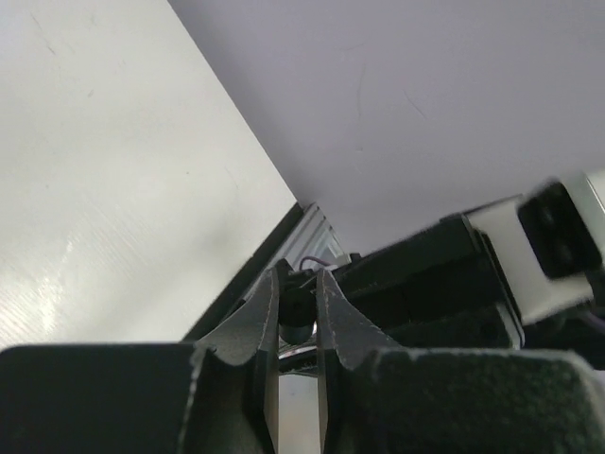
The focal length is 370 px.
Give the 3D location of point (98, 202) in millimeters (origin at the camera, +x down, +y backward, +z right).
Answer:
(-39, -484, -270)

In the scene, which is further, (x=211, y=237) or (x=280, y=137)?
(x=280, y=137)

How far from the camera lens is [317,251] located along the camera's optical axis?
0.83m

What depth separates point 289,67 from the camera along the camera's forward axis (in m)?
0.73

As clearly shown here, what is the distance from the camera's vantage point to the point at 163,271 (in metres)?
0.53

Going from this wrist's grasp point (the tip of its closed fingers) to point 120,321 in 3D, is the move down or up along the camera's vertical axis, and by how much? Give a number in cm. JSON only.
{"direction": "down", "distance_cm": 9.4}

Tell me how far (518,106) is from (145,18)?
0.66m

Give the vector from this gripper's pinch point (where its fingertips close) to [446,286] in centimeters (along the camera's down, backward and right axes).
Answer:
(1.0, -4.0, 7.5)

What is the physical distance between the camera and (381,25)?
0.63 m

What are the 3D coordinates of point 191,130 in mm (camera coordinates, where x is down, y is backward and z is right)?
(-178, -647, -198)

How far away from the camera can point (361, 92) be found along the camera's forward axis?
706 mm

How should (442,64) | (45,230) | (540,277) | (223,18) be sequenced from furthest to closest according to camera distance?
(223,18) > (442,64) > (45,230) > (540,277)

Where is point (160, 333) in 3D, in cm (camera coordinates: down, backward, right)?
(13.6, -49.9, -19.5)

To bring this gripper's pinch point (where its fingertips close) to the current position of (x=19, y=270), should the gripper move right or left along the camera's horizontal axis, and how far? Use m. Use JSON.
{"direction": "left", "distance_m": 0.306}

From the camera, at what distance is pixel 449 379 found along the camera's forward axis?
3.2 cm

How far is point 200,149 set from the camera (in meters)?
0.65

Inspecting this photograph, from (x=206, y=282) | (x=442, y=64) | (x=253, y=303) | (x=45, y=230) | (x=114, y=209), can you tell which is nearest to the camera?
(x=253, y=303)

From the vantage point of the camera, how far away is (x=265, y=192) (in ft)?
2.48

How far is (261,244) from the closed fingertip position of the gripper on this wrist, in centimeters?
55.8

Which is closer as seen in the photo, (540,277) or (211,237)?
(540,277)

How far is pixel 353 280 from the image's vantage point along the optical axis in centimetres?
19.8

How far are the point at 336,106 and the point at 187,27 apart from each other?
1.125 feet

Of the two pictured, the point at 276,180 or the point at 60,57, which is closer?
the point at 60,57

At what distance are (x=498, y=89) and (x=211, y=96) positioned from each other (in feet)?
1.69

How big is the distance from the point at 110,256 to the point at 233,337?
461 millimetres

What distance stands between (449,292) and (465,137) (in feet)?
1.90

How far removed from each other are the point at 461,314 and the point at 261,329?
0.13 m
